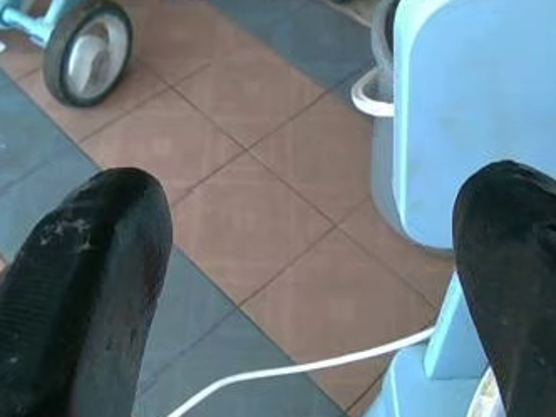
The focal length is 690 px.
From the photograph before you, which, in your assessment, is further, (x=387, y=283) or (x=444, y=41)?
(x=387, y=283)

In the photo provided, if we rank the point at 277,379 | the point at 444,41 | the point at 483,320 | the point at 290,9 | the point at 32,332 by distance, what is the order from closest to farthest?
the point at 32,332
the point at 483,320
the point at 444,41
the point at 277,379
the point at 290,9

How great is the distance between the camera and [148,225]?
9.3cm

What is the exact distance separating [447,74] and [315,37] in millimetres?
942

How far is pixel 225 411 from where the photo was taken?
0.874 metres

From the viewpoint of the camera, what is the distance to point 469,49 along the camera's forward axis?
317 mm

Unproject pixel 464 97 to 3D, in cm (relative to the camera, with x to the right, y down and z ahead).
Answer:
(9.3, -5.6, 33.7)

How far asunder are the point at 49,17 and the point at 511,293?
3.645 feet

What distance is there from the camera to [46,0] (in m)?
1.164

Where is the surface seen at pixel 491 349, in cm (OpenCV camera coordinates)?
(3.1, 2.0, 9.9)

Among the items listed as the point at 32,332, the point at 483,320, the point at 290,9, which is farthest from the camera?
the point at 290,9

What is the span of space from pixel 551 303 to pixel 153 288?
0.054 m

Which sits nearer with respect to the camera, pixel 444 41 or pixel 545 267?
pixel 545 267

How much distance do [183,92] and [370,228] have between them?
1.310 feet

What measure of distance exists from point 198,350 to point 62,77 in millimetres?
465

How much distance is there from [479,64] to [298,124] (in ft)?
2.635

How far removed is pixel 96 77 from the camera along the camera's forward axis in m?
1.087

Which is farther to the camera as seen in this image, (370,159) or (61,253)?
(370,159)

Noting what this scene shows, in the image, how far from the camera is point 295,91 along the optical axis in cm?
116.0

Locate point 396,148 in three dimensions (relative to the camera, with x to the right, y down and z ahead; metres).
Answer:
(0.065, -0.034, 0.372)

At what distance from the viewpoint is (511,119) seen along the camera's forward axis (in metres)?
0.349

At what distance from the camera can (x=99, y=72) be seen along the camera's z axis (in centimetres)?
108.8

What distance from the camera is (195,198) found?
1039 millimetres
